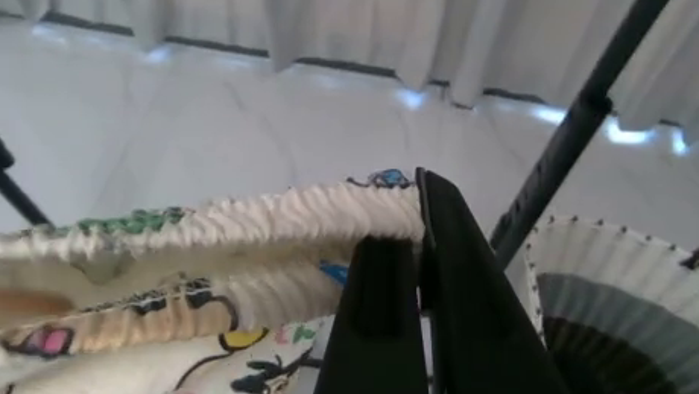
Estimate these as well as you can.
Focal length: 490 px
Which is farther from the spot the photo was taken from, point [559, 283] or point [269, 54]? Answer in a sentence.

The more distant is point [269, 54].

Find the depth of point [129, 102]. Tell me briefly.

4.4 feet or so.

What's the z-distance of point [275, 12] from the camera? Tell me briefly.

Estimated at 4.2 feet.

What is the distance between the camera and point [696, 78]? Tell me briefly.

Around 4.0 feet.

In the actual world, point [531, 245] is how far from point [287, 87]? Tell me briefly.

Somewhere around 2.9 feet.

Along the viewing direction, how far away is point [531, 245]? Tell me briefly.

Around 2.3 feet.

